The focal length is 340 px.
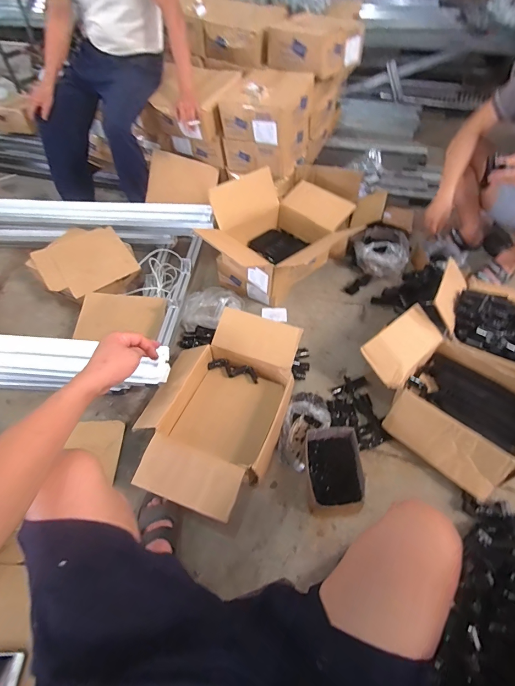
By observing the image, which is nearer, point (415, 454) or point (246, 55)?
point (415, 454)

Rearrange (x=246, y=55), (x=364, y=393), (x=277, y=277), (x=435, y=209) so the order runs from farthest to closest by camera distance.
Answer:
(x=246, y=55), (x=435, y=209), (x=277, y=277), (x=364, y=393)

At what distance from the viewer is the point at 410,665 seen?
17.07 inches

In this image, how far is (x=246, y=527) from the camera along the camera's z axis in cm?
90.1

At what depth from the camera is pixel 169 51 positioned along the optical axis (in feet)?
4.564

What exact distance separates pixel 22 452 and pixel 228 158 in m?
1.422

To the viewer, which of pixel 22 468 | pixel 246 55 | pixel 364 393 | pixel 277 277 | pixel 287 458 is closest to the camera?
pixel 22 468

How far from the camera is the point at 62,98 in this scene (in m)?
1.467

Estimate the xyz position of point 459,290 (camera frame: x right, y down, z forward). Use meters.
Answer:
(0.668, -0.174, 1.143)

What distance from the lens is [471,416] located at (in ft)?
3.091

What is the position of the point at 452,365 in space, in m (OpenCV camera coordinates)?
(0.584, 0.068, 1.033)

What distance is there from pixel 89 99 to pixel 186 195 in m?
0.549

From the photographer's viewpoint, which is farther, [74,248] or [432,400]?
[74,248]

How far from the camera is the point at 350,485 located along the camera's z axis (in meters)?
0.905

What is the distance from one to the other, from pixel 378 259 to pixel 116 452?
46.77 inches

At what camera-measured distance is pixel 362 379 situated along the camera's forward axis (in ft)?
3.747

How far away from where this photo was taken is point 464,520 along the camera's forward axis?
870 mm

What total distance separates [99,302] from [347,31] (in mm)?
1513

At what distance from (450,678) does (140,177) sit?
189.9cm

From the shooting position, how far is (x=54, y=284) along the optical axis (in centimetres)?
128.2

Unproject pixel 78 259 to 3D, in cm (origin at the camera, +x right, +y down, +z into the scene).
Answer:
(-69.0, -32.4, 133.2)

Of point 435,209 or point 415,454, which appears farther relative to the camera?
point 435,209

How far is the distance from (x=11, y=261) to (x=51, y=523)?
1.547m
